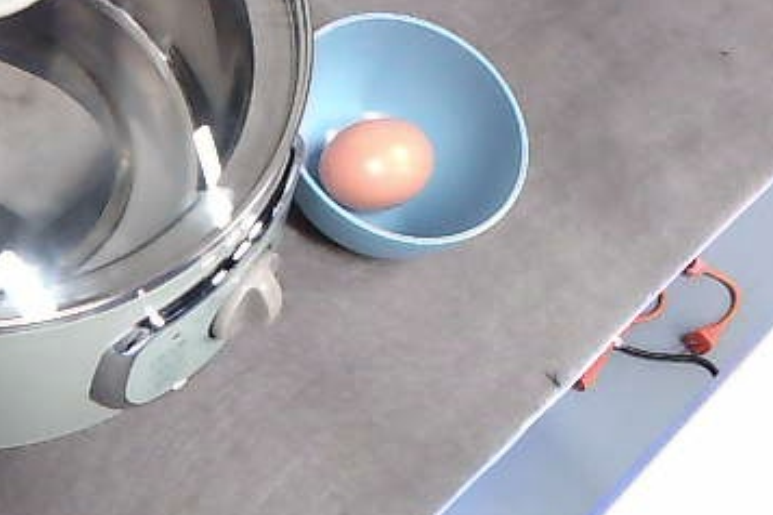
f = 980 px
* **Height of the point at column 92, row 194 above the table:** 1 inch
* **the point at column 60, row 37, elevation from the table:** 2 inches
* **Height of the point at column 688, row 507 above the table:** 0 inches
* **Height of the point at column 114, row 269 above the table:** 5 inches
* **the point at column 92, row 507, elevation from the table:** 0 inches
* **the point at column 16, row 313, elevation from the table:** 5 inches
